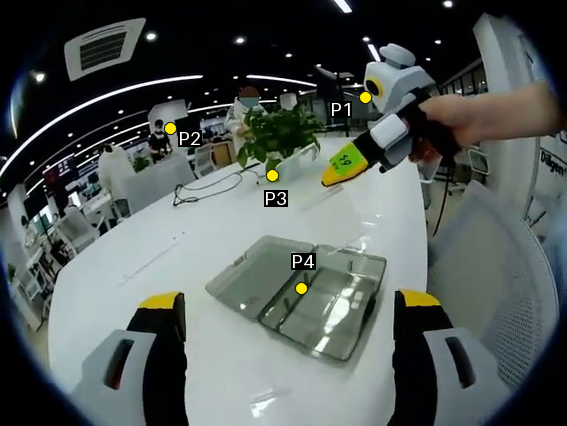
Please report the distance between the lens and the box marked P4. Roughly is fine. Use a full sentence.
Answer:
From the viewpoint of this photo, the box marked P4 is 0.3 meters away.
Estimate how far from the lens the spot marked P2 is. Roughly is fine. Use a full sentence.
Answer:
The distance from the camera to the spot marked P2 is 4.1 meters.
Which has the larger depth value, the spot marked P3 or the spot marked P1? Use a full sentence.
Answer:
Depth comparison of the spot marked P3 and the spot marked P1: the farther is the spot marked P1.
